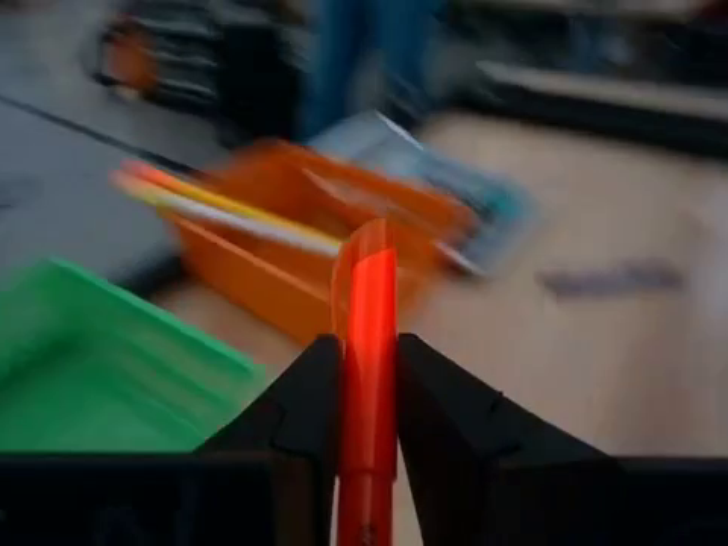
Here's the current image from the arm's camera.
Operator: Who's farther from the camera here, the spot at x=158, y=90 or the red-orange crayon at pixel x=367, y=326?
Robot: That's the spot at x=158, y=90.
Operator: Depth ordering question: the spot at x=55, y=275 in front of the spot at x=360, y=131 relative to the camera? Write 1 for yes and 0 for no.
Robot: 1
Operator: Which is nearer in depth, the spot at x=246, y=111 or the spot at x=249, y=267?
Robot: I'd say the spot at x=249, y=267.
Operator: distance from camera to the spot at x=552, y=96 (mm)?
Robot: The depth is 543 mm.
